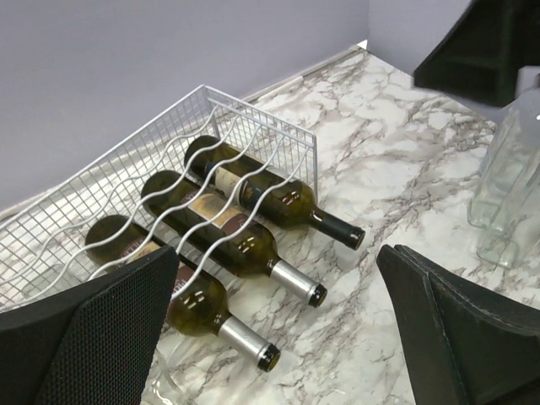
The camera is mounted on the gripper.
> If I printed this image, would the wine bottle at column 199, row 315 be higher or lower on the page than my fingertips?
lower
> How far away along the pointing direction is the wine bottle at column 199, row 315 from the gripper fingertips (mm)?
85
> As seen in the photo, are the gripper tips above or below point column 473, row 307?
above
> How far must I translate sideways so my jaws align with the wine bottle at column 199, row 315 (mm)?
101 left
